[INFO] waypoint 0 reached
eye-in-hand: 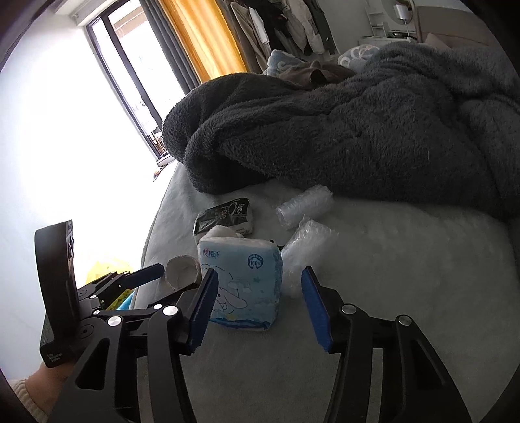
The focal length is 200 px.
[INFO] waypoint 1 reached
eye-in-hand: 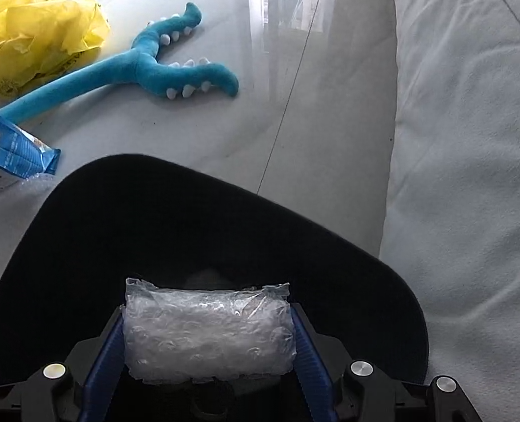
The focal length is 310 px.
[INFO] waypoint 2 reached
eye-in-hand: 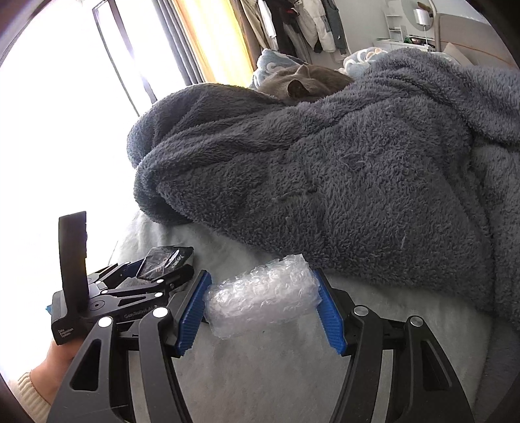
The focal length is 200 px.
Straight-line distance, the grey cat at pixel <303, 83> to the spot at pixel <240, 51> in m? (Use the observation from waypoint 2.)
1.596 m
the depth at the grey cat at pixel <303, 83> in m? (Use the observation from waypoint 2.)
0.282 m
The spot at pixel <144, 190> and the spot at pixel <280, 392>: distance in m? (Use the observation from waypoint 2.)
0.260 m
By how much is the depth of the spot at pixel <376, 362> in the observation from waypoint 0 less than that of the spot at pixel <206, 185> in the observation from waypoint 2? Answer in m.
0.097 m
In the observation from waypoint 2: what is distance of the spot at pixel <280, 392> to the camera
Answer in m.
0.106 m
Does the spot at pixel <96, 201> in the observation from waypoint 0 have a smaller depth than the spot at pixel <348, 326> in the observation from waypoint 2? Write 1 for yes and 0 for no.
0
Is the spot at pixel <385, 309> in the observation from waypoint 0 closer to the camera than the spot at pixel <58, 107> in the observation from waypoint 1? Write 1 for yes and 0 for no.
1
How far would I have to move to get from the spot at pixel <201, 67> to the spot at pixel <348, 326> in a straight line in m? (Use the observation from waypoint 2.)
1.899 m
